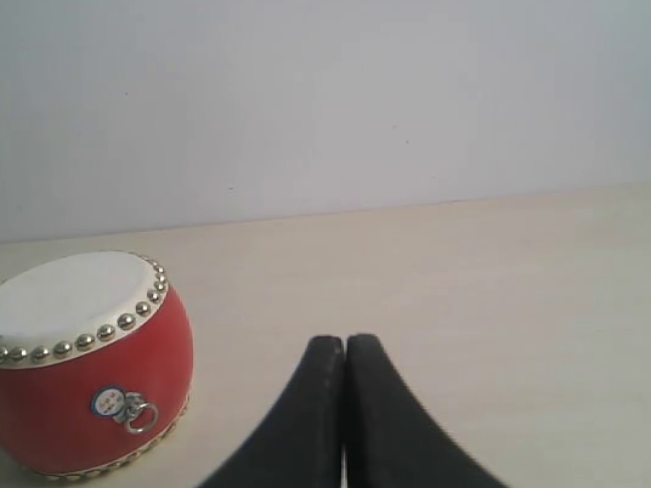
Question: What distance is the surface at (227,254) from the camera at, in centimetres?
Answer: roughly 64.1 cm

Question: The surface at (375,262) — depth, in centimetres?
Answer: roughly 59.4 cm

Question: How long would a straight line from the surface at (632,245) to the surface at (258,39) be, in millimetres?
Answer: roughly 426 mm

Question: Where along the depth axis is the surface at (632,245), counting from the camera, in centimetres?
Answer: roughly 58.0 cm

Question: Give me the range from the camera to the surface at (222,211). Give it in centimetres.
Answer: roughly 71.3 cm

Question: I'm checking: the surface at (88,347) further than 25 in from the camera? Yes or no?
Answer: no

